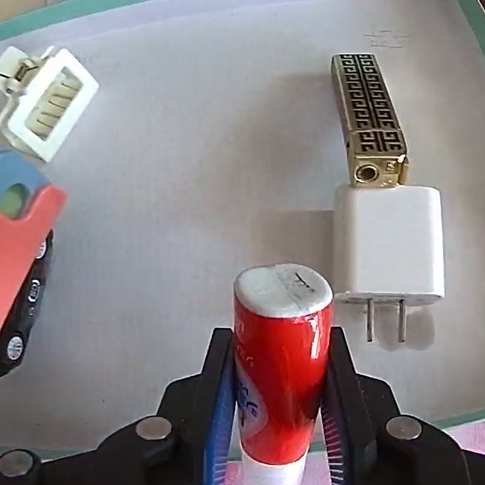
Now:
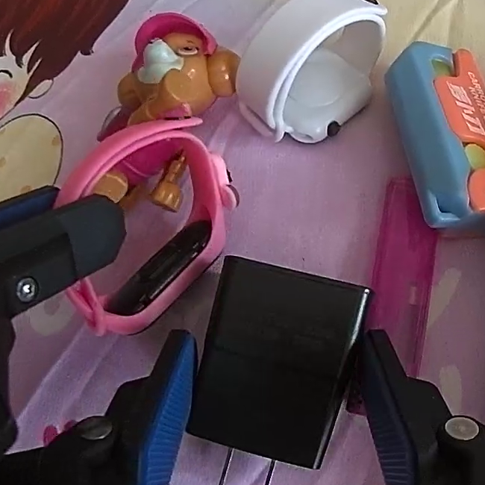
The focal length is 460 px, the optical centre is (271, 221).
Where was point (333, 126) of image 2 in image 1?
out of view
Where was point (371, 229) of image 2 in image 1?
out of view
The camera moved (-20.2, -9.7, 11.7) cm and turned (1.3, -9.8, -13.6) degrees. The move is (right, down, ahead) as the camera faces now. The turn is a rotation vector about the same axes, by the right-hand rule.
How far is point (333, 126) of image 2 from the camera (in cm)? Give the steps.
Match in image 1: out of view, so can't triangulate
Depth ≈ 16.3 cm
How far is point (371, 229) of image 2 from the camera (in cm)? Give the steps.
Match in image 1: out of view, so can't triangulate
Depth ≈ 15.2 cm
